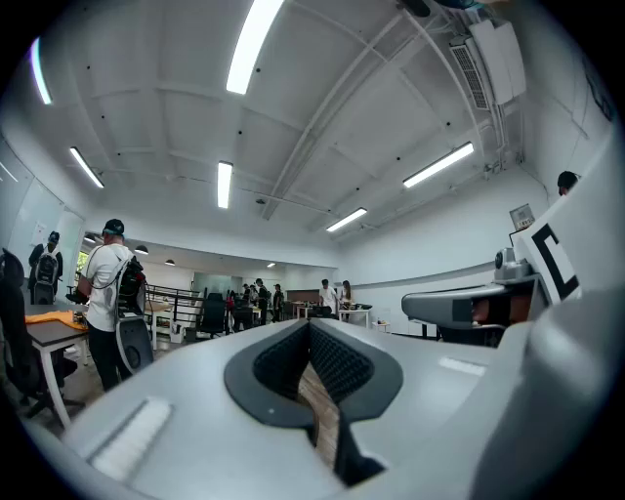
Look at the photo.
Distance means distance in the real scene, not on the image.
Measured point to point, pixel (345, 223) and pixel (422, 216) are 2.037 m apart.
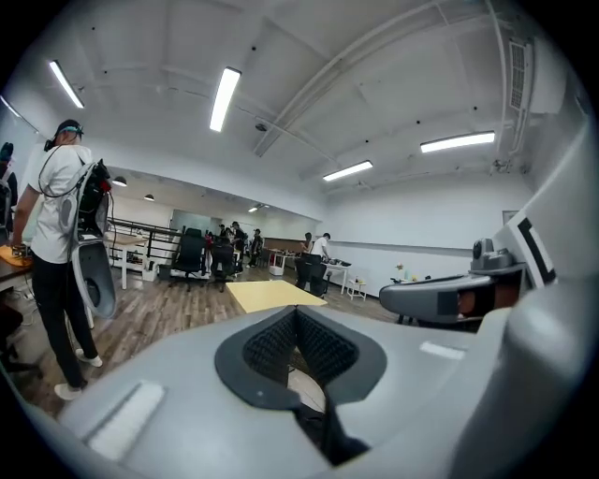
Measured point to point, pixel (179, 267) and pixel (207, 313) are 1.164 m apart.
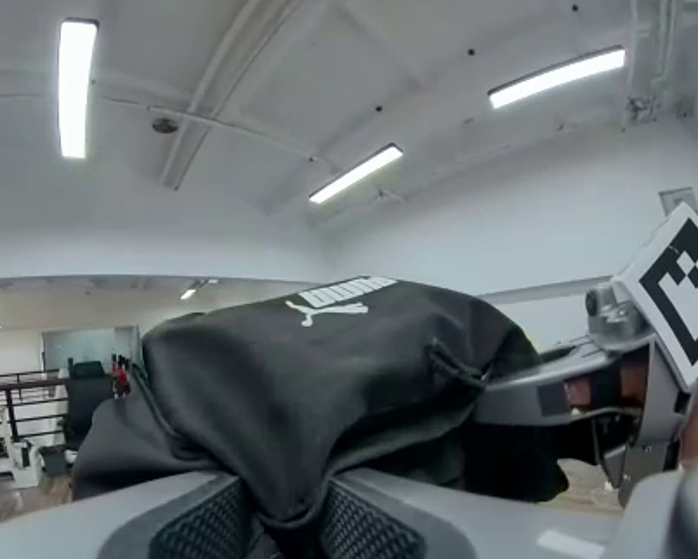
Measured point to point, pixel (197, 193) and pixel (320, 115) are 2.029 m apart.
